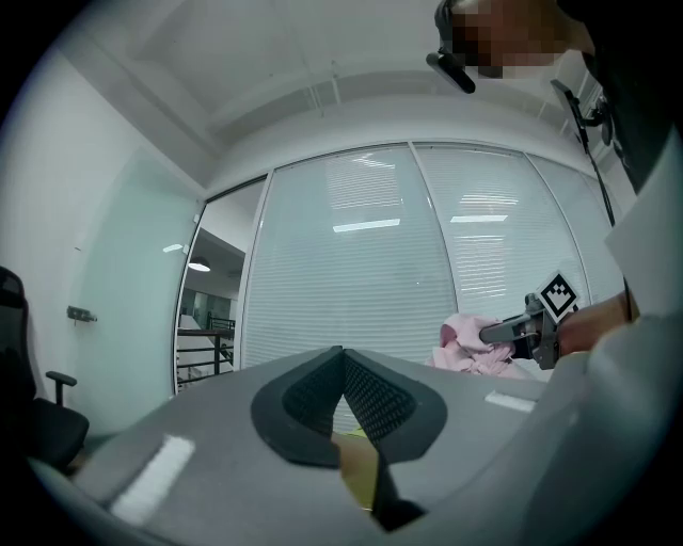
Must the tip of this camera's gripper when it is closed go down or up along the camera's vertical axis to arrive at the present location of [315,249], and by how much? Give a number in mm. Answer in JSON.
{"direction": "up", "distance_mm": 166}

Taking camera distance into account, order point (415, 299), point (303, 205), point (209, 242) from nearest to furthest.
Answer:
point (415, 299), point (303, 205), point (209, 242)

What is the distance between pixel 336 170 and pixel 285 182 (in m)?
0.409

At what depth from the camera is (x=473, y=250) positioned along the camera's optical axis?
27.36 inches

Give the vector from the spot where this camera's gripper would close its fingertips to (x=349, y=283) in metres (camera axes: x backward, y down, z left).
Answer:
(-0.669, 0.014, -0.032)

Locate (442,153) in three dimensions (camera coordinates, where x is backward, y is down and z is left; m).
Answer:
(-0.938, -0.879, -0.761)

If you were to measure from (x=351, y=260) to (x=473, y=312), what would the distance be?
0.643m

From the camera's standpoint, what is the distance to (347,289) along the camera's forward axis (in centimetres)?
77.2

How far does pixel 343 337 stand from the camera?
70.6 cm

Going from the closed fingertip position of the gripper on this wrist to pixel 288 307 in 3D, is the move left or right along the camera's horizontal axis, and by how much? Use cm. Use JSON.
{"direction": "left", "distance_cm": 28.2}

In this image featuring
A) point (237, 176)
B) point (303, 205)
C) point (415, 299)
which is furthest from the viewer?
point (237, 176)

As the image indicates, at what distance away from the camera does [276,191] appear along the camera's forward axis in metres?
1.114

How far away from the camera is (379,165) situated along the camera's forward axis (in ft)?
3.219

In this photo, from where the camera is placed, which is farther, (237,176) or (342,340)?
(237,176)

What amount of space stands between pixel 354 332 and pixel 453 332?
1.498 ft

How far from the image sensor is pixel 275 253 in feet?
3.041

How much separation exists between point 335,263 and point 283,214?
527 mm

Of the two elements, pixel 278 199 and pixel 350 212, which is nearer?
pixel 350 212

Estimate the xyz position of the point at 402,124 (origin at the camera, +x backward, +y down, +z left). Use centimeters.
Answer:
(-108.5, -129.0, -54.6)

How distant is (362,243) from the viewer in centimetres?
82.9

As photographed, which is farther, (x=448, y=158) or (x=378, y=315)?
(x=448, y=158)

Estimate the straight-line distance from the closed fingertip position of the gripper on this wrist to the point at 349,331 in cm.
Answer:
64.2

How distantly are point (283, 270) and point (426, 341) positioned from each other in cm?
80.8

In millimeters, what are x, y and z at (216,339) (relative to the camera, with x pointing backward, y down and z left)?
(-1730, 942, 1669)

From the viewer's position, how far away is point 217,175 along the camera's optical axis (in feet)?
5.037

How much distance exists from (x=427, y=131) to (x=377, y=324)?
60.93 inches

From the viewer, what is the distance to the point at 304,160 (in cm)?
115.8
